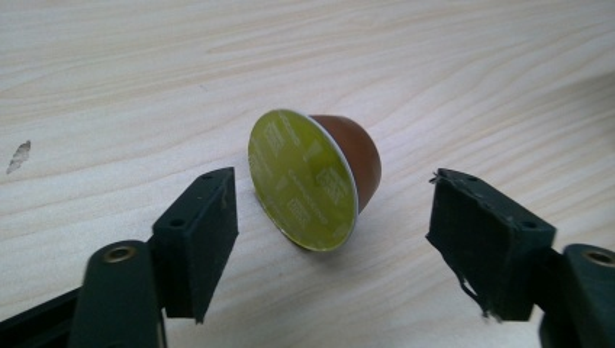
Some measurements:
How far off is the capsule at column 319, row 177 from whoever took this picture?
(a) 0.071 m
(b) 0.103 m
b
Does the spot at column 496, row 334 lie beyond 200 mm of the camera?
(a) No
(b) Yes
a
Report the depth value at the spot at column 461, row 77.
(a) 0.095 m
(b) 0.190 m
b
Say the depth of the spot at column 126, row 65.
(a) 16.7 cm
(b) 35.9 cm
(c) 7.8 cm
a
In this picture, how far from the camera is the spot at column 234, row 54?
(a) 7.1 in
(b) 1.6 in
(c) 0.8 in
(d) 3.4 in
a
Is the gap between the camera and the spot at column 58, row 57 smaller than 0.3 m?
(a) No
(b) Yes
b
